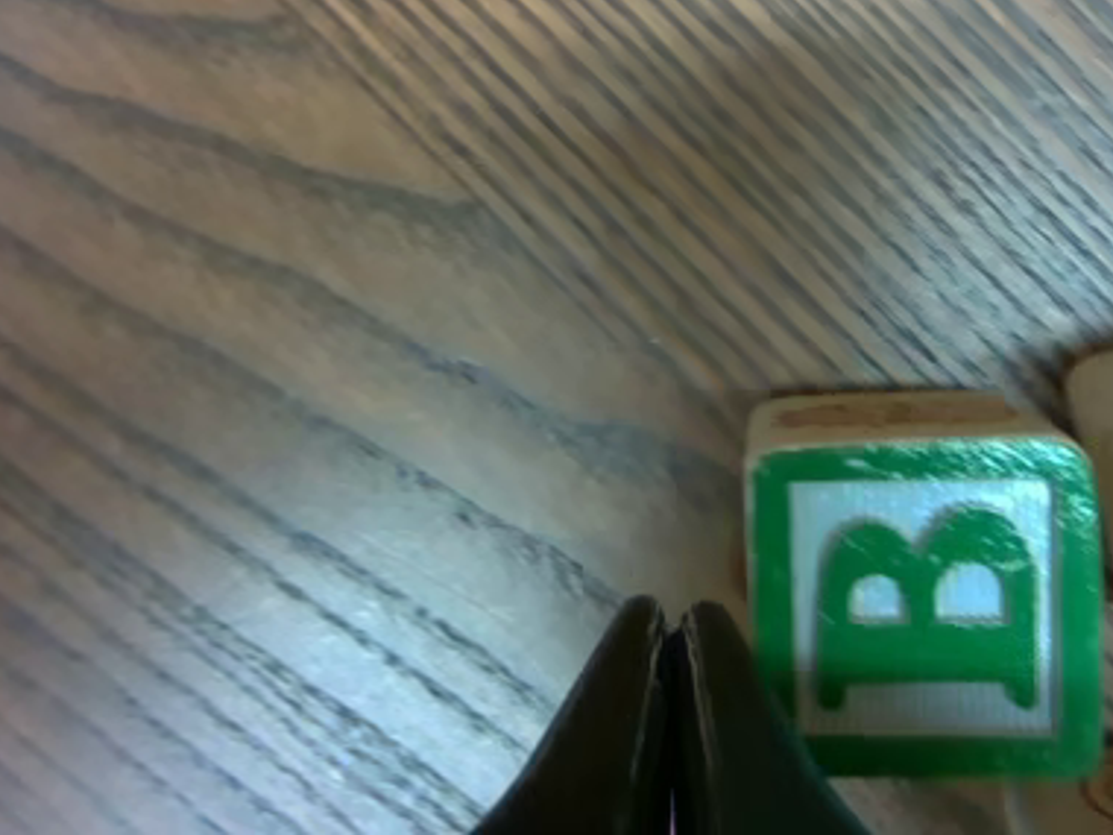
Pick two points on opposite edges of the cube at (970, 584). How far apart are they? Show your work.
Actual span ~ 3.2 cm
Edges: (751, 584), (1099, 584)
Span in pixels = 1099 - 751 = 348 px
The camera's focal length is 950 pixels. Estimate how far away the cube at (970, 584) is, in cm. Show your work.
Depth = focal length * actual span / span in pixels = 950 * 3.2 / 348 = 8.7 cm
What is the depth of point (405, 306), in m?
0.118
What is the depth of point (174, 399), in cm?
12.2
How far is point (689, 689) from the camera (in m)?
0.074
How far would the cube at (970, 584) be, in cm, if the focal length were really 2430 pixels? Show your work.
Depth = focal length * actual span / span in pixels = 2430 * 3.2 / 348 = 22.3 cm
